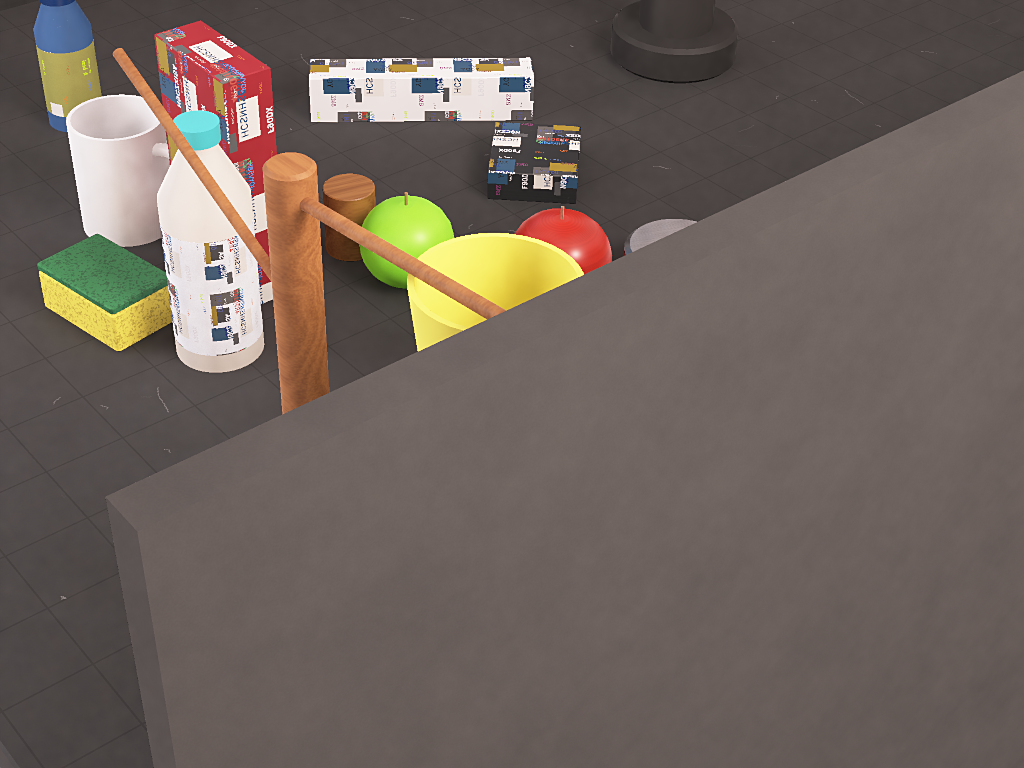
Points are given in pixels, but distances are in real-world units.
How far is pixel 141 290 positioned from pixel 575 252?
0.31 m

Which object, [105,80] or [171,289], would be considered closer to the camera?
[171,289]

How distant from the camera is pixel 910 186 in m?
0.68

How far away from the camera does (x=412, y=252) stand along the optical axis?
1.16 metres

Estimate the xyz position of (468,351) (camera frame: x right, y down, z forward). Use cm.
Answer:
(-1.5, -1.1, 55.5)

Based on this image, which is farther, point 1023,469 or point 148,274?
point 148,274

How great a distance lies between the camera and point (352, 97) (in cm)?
138.9

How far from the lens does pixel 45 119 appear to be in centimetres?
139.3

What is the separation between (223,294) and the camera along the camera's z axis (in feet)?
3.53

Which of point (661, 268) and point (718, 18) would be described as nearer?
point (661, 268)

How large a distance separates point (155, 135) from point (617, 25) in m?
0.50

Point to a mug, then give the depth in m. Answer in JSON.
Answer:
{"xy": [118, 167], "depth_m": 1.194}

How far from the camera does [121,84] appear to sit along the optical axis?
4.752 feet

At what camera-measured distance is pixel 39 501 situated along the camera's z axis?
100.6cm

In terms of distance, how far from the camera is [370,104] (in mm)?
1394

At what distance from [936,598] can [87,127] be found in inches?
28.88

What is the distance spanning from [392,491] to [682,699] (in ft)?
0.97

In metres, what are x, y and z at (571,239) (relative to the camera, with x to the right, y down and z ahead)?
(0.043, -0.105, 1.141)
